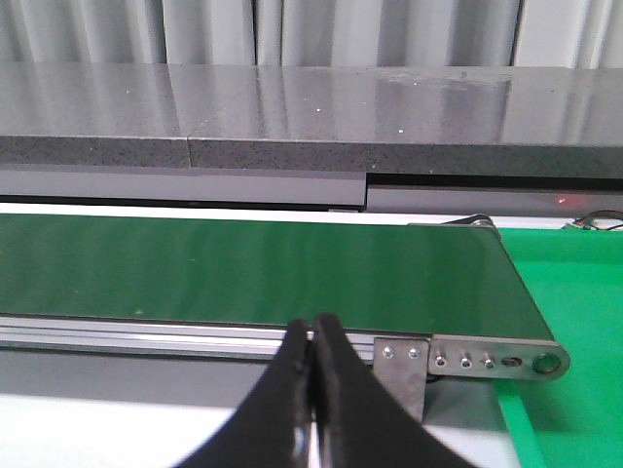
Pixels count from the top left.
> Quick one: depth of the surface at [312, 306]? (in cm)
31.8 cm
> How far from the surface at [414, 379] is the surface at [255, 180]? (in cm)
37.4 cm
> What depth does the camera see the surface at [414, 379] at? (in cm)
30.2 cm
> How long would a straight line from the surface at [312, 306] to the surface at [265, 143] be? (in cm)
30.7 cm
